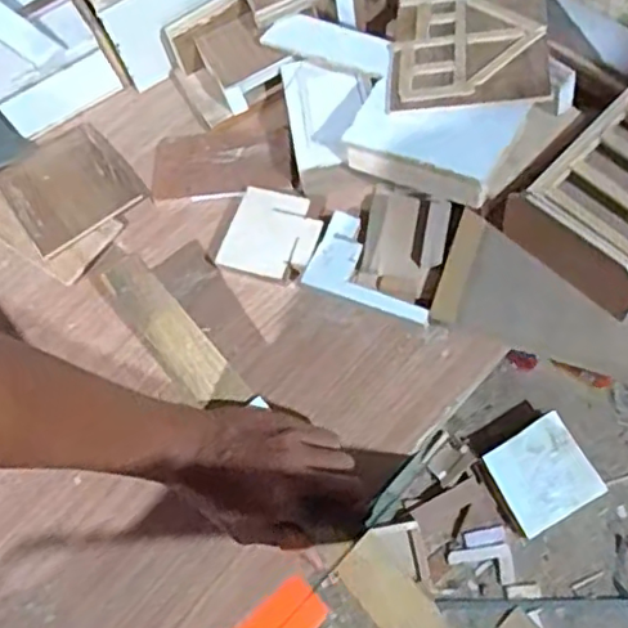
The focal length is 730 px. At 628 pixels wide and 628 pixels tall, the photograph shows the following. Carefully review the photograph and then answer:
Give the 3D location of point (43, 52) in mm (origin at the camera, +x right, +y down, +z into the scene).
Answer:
(-253, -245, 686)

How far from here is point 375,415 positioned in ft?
1.906

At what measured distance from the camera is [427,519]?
1246mm

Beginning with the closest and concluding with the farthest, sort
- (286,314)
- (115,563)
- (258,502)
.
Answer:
(258,502) < (115,563) < (286,314)

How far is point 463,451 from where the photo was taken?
4.104 feet

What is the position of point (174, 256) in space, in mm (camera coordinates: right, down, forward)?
(-126, -52, 665)

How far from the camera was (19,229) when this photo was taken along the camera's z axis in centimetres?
68.8

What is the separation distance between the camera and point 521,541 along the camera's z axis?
1.220 metres

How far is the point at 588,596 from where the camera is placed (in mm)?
1190

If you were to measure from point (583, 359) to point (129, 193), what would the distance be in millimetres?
427

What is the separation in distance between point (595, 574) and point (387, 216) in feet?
2.848

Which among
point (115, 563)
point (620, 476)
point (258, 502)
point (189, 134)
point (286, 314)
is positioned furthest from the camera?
point (620, 476)

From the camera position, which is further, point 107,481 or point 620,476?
point 620,476

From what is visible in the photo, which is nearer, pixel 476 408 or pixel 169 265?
pixel 169 265

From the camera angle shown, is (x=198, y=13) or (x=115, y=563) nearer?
(x=115, y=563)

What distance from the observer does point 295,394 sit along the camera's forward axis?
0.598 m

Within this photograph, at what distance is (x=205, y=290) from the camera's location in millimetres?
646

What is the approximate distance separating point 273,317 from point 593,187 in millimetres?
290

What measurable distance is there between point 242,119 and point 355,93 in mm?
126

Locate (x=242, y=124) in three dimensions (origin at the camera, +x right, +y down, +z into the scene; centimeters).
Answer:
(-6.8, -18.2, 69.7)

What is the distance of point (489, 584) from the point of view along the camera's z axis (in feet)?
3.940

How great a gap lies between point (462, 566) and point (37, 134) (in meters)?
0.926

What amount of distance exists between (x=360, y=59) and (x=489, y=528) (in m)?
0.867
